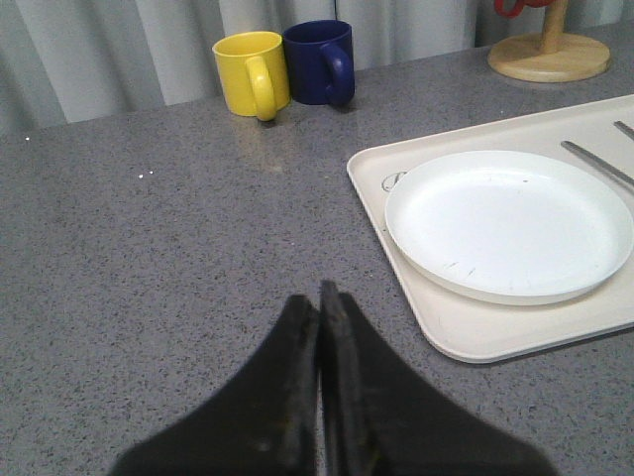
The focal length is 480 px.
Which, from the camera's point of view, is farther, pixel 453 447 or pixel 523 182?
pixel 523 182

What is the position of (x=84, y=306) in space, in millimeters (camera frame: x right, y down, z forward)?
(-185, 72, 389)

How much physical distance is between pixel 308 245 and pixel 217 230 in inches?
3.59

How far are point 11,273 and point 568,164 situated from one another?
0.506 m

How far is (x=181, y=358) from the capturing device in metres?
0.339

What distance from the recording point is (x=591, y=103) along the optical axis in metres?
0.536

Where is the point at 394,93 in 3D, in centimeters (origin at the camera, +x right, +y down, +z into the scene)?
(10.1, -16.0, 63.9)

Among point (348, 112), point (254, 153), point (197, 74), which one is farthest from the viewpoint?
point (197, 74)

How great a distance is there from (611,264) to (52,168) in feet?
1.897

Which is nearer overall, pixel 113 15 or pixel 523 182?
pixel 523 182

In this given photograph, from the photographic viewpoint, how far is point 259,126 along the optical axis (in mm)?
607

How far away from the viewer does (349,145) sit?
54.5 cm

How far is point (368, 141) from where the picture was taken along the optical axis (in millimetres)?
549

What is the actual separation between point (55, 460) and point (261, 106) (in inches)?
16.02

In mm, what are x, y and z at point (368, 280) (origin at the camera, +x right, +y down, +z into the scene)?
(39, 50, 378)

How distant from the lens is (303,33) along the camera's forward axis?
649 mm

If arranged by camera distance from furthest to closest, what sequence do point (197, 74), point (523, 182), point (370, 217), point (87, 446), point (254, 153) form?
point (197, 74) > point (254, 153) > point (523, 182) > point (370, 217) > point (87, 446)

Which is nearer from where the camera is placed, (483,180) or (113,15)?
(483,180)

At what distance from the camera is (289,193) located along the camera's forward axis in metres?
0.483

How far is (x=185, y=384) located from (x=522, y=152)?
1.257ft

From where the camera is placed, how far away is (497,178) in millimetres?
458

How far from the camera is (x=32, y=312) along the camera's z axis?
0.391m

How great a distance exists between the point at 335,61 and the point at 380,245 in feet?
0.871
